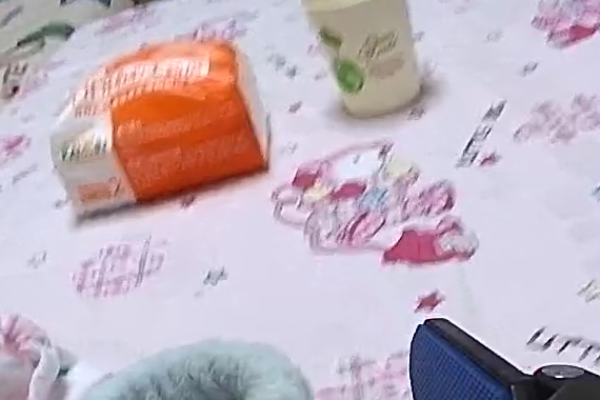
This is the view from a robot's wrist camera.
When the orange-white tissue pack is spotted after the paper cup during a straight side-to-side glance across the photo, toward which side, right or left, is the glance moving?
left

If someone blew on the orange-white tissue pack from the side facing the middle of the photo, which way would it drift in the image, left or right?
left

